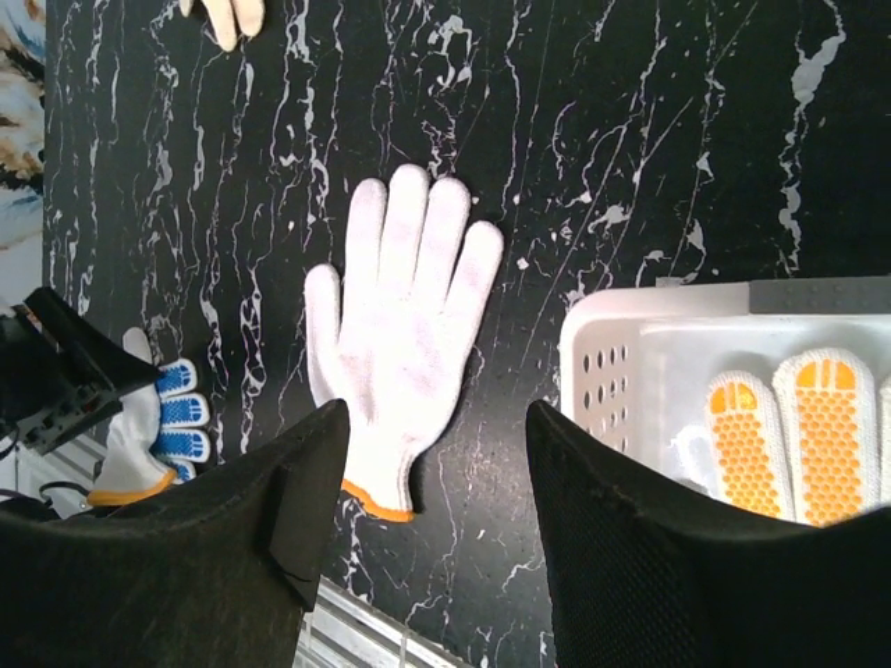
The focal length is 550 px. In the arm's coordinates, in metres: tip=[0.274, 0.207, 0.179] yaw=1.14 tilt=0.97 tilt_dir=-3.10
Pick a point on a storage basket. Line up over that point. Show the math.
Storage basket: at (609, 373)
Going straight down, the gripper lands at: (551, 383)
Error right in the picture: about 0.012 m
Error up in the picture: about 0.002 m
Picture right, in the arm's axes = (cos(yaw), sin(yaw)) = (cos(1.14), sin(1.14)) = (0.418, 0.909)
Picture up, in the arm's axes = (-sin(yaw), cos(yaw)) = (-0.909, 0.418)
Move = error right * picture right + error up * picture up = 0.012 * (0.418, 0.909) + 0.002 * (-0.909, 0.418) = (0.003, 0.012) m
Target = tip + move = (0.274, 0.207) + (0.003, 0.012) = (0.277, 0.219) m
Length of the move = sqrt(0.003^2 + 0.012^2) = 0.012 m
Lined up already (within 0.02 m)? 0.012 < 0.02, so yes
